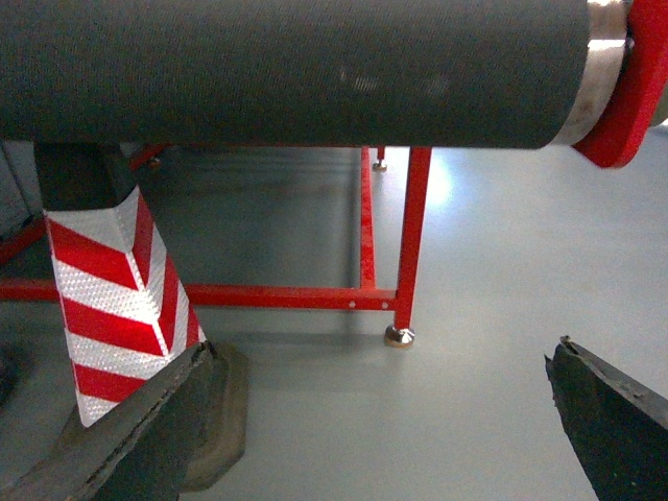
1. What distance is the red end cap seen at [615, 95] from the camera at? Use a full sentence.
The estimated depth of the red end cap seen at [615, 95] from the camera is 22.8 cm.
2. need distance the red end cap seen at [615, 95] to the point at [365, 353]
Use a full sentence.
The distance separating the red end cap seen at [615, 95] and the point at [365, 353] is roughly 92.3 cm.
3. From where this photo was taken, how far away is the point at [365, 353]? Use a full sentence.
Measured from the camera, the point at [365, 353] is 108.4 cm away.
4. Tell me the distance from the viewpoint to the point at [154, 321]. Use a full sentence.
Along the camera's viewing axis, the point at [154, 321] is 70.1 cm out.
5. Checking: how far is the point at [144, 126] from my camera right now? Use a full sentence.
Along the camera's viewing axis, the point at [144, 126] is 24.3 cm out.
